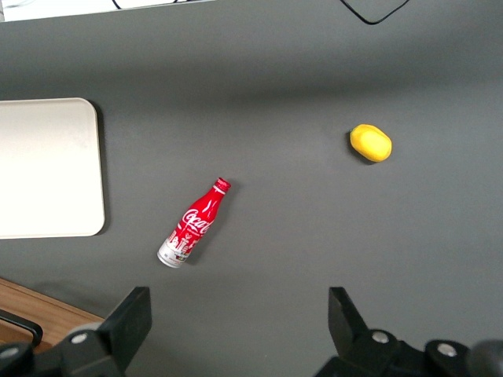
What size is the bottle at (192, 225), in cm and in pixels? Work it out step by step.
Physical span ~ 19.1 cm
Endpoints: (165, 264), (225, 180)
Apparent span = sqrt((225 - 165)**2 + (264 - 180)**2) = 103 px
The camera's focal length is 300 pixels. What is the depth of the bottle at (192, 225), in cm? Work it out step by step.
Distance from the camera = focal length * physical span / apparent span = 300 * 19.1 / 103 = 55.6 cm
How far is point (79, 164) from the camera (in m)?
0.589
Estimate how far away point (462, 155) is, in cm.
57.9
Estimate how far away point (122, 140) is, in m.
0.583
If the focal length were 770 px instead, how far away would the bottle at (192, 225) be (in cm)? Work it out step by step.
Distance from the camera = focal length * physical span / apparent span = 770 * 19.1 / 103 = 142.8 cm
